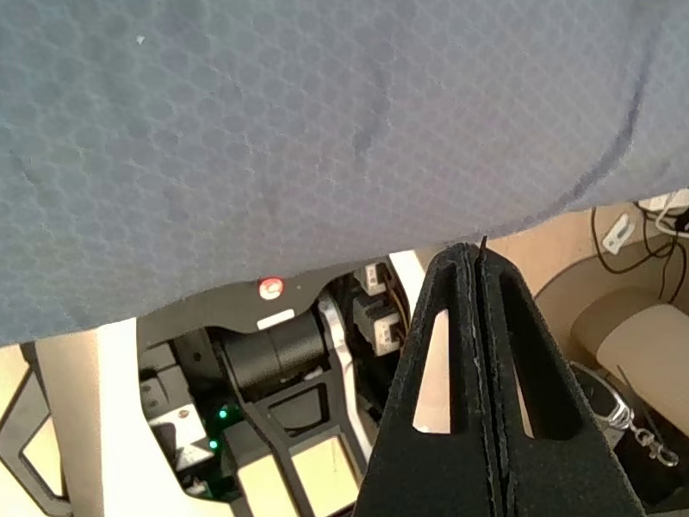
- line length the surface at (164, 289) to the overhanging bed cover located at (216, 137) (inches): 2.8
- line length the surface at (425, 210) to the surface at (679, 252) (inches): 55.4
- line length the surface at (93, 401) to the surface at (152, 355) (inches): 2.9
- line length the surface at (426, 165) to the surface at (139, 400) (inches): 19.7
